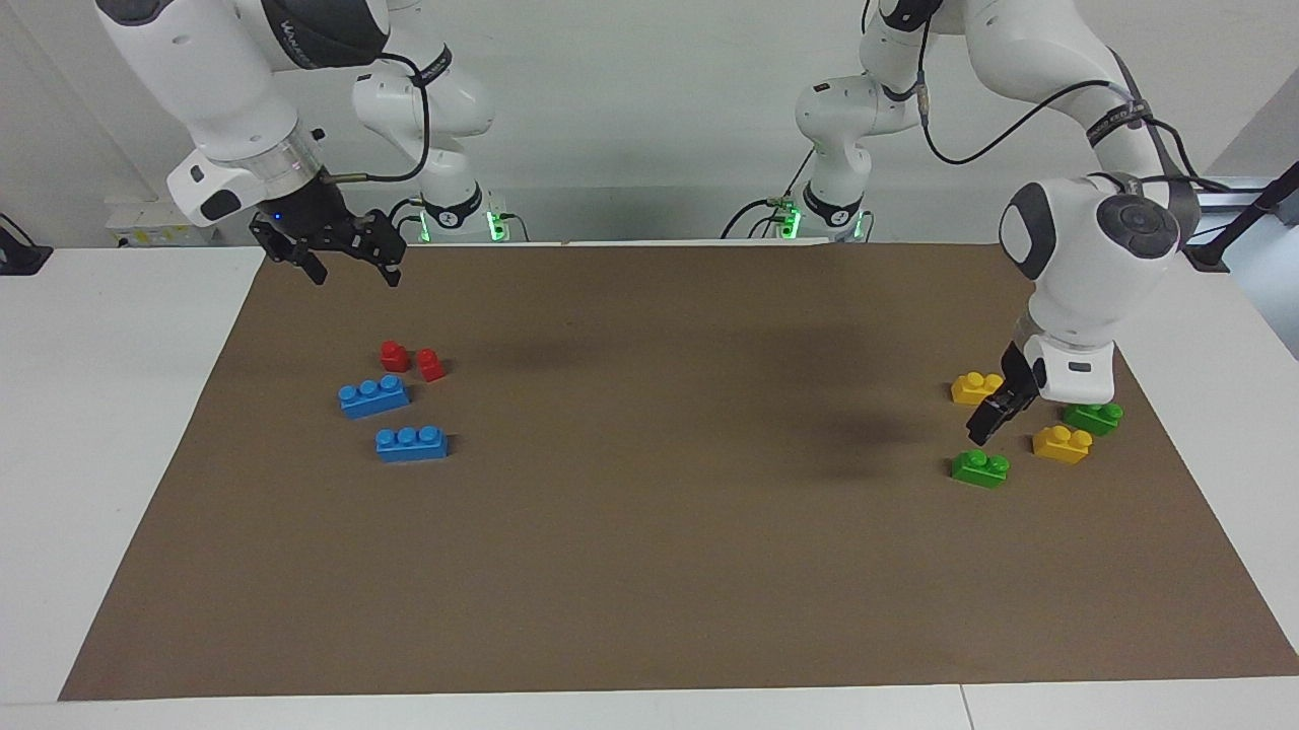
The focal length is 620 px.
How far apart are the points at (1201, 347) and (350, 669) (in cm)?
148.1
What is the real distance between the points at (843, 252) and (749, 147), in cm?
72.8
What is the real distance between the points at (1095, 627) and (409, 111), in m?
1.32
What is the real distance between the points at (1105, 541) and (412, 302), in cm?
118.3
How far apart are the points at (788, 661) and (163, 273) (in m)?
1.28
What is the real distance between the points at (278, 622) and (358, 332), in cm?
48.7
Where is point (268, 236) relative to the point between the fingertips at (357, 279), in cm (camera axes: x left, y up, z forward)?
6.0, 3.5, -7.5
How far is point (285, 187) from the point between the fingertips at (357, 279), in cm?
18.4
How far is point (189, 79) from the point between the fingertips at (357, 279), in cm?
29.2
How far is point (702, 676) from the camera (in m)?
0.79
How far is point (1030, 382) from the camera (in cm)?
71.1
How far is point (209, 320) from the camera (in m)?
1.11
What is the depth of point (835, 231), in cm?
135.5
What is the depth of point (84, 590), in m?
0.84
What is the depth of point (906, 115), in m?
1.14
